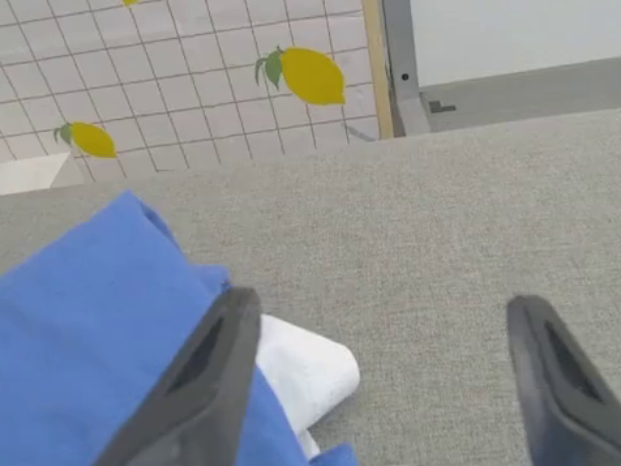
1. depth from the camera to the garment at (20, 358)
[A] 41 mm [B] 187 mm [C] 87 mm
B
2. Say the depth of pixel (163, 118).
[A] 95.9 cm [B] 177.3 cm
A
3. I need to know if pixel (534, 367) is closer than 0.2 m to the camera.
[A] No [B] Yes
B
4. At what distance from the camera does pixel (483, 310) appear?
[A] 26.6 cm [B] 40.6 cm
A
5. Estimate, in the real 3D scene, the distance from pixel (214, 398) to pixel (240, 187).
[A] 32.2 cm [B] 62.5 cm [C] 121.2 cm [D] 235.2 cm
A
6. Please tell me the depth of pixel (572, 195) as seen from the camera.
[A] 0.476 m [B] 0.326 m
B
